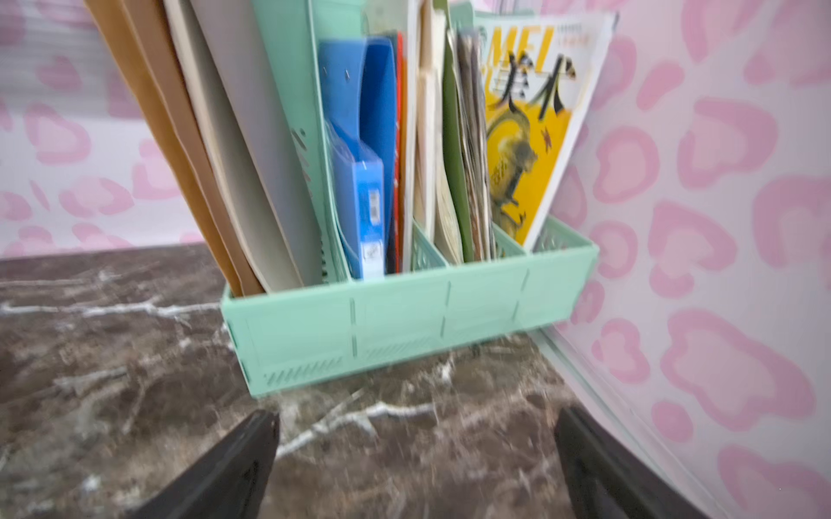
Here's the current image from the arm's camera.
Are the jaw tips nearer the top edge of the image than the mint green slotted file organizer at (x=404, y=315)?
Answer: no
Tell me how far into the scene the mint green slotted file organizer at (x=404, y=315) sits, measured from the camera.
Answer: 241 mm
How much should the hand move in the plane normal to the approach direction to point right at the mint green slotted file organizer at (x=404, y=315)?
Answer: left by 8 mm, down by 58 mm
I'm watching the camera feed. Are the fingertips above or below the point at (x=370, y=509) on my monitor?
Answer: above
